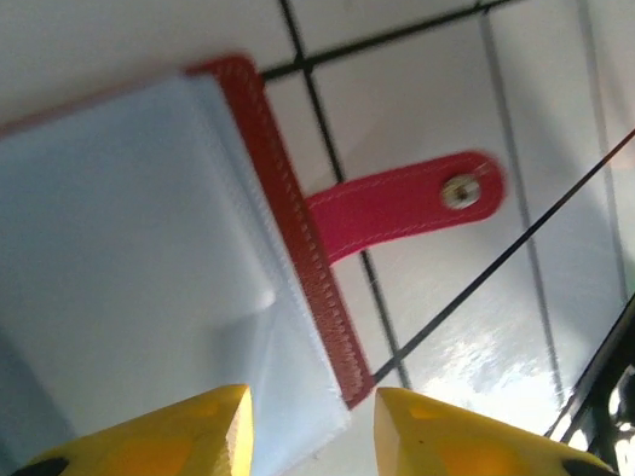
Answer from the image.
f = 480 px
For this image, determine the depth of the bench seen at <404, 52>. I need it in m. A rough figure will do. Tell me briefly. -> Seen from the camera, the bench seen at <404, 52> lies at a depth of 0.16 m.
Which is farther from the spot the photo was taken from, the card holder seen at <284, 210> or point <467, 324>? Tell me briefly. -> Comparing point <467, 324> and the card holder seen at <284, 210>, the more distant object is point <467, 324>.
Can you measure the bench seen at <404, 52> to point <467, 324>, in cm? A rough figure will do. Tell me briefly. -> A straight line from the bench seen at <404, 52> to point <467, 324> would be 11 cm long.
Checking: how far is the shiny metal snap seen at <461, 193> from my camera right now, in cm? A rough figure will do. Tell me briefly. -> The depth of the shiny metal snap seen at <461, 193> is 14 cm.
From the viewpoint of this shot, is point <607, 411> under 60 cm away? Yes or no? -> Yes
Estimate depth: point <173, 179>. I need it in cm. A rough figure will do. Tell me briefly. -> In this image, the depth of point <173, 179> is roughly 10 cm.
